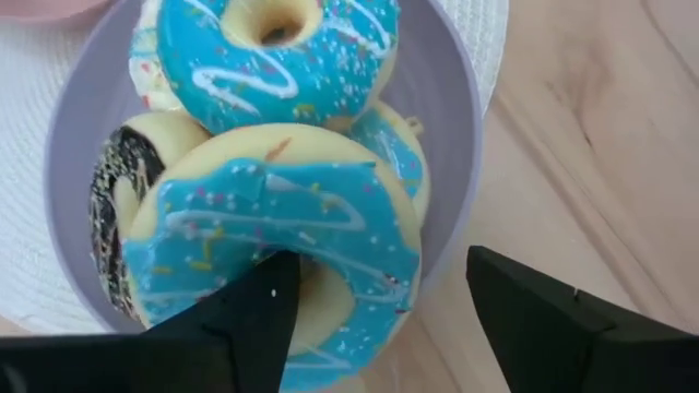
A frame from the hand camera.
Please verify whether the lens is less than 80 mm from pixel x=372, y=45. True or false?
false
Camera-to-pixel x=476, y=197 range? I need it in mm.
~153 mm
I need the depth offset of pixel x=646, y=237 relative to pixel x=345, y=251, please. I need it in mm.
~45 mm
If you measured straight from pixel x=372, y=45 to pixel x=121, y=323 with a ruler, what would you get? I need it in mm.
~150 mm
